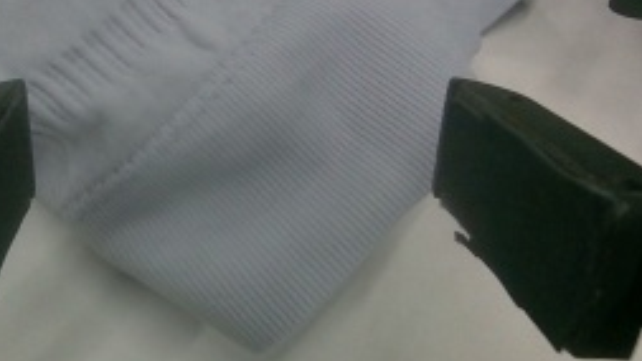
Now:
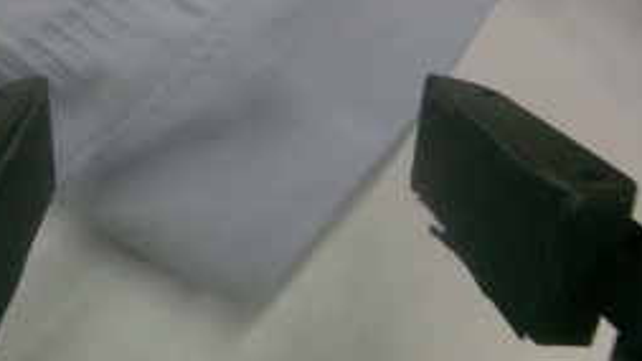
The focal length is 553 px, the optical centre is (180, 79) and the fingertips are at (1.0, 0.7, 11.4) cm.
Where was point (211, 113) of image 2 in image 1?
[224, 154]
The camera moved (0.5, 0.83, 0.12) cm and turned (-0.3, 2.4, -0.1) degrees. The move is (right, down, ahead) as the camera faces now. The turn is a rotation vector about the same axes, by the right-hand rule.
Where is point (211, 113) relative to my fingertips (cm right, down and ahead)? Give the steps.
In image 1: (224, 154)
Lens distortion: small
Without the rotation = (224, 154) rotated by (0.3, -2.4, 0.1) degrees = (201, 151)
Parallax in y = 151 - 113 = 38 px
Pixels from centre = 151 - 79 = 72 px
Depth = (focal length * move down - pixels from centre * move ahead) / parallax = (553 * 0.83 - 72 * 0.12) / 38 = (458.99 - 8.64) / 38 = 450.35 / 38 = 11.9 cm
Right of the camera = (x - centre x) * depth / focal length = (211 - 180) * 11.9 / 553 = 0.7 cm
Down from the camera = (y - centre y) * depth / focal length = (113 - 79) * 11.9 / 553 = 0.7 cm
From the fingertips = (right, down, depth) - fingertips = (0.7, 0.7, 11.9) - (1.0, 0.7, 11.4) = (-0.3, 0.0, 0.5) cm
Between the fingers? yes
